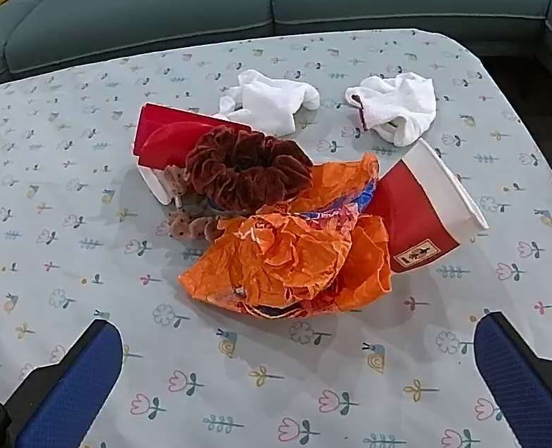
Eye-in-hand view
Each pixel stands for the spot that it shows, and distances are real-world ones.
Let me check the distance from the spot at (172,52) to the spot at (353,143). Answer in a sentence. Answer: The spot at (172,52) and the spot at (353,143) sit about 31.8cm from each other.
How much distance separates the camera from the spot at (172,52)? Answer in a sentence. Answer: In camera coordinates, the spot at (172,52) has a depth of 55.7cm.
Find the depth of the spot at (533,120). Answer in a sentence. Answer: From the lens, the spot at (533,120) is about 104.1cm away.
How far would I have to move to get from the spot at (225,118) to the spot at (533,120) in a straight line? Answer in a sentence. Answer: The distance separating the spot at (225,118) and the spot at (533,120) is roughly 100.9cm.
